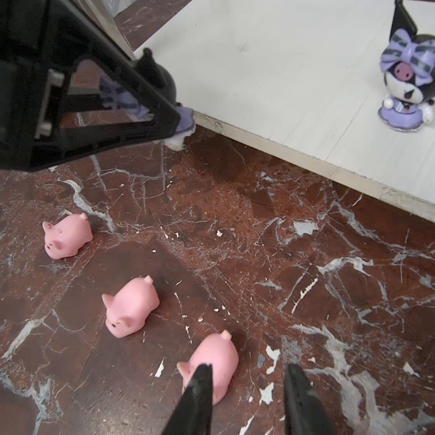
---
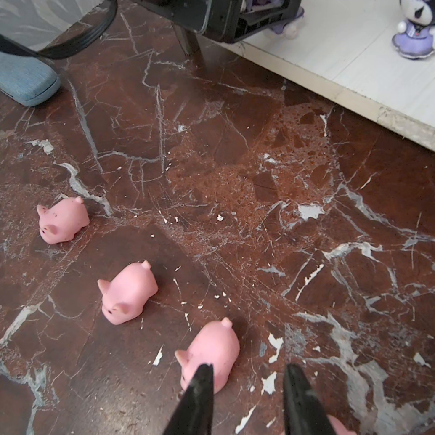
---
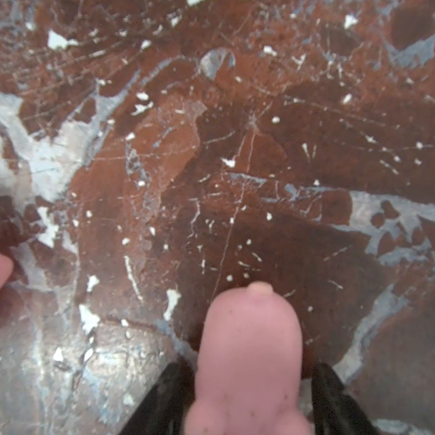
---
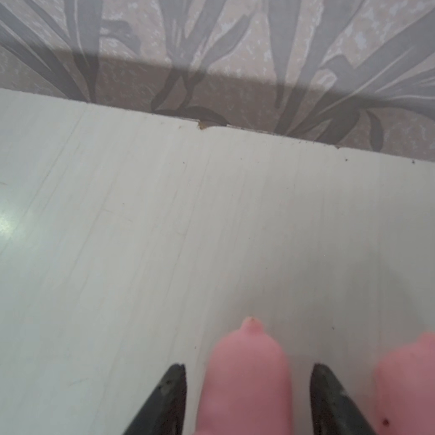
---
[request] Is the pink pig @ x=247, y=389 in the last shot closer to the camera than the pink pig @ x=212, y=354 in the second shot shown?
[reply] Yes.
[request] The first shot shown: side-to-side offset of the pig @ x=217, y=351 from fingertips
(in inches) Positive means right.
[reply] -0.6
